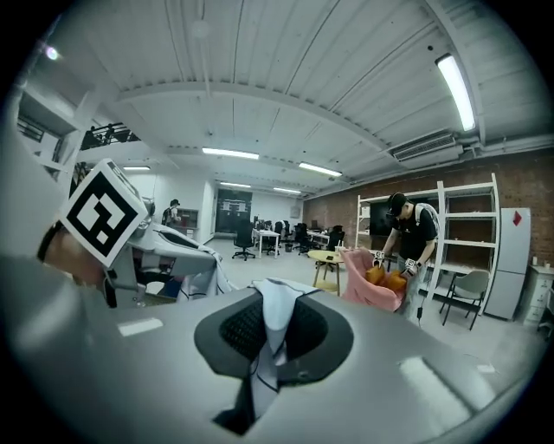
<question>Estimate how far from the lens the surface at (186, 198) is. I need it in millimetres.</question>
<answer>3682</answer>
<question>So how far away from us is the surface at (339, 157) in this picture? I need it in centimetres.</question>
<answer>286.2</answer>
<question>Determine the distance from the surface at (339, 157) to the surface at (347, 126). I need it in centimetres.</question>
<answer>127.5</answer>
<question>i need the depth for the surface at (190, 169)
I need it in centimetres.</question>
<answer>372.7</answer>
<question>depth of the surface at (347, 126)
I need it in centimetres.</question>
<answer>165.3</answer>
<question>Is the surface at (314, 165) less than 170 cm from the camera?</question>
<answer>no</answer>
